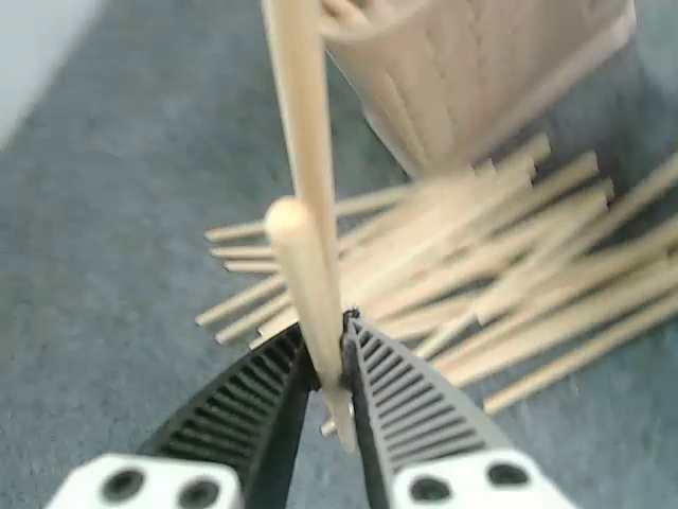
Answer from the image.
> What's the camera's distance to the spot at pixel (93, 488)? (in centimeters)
About 7.1 centimeters.
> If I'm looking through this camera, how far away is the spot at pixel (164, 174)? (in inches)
About 13.5 inches.
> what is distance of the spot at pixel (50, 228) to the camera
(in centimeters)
About 37.1 centimeters.
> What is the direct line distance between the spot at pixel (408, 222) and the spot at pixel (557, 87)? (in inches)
About 4.2 inches.
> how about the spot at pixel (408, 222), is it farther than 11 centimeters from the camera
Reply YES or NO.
YES.
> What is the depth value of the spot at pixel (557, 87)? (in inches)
About 10.1 inches.
